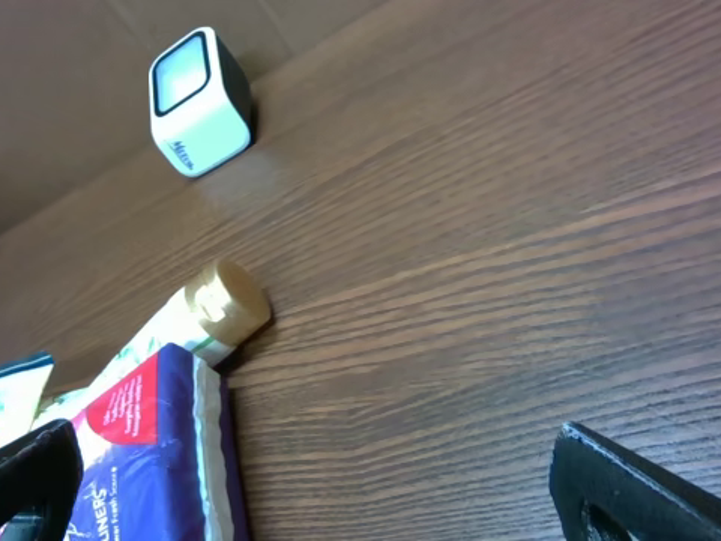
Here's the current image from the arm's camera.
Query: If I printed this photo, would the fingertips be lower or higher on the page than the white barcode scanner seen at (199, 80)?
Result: lower
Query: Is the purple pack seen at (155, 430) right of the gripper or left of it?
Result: left
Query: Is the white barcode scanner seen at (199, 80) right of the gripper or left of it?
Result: left
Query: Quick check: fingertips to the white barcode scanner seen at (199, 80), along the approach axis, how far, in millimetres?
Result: 424 millimetres
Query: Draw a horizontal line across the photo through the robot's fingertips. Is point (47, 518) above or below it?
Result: below
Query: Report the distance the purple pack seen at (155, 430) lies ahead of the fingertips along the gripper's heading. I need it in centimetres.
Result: 9.0 centimetres
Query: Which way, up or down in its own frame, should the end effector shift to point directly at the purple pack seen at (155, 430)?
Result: down
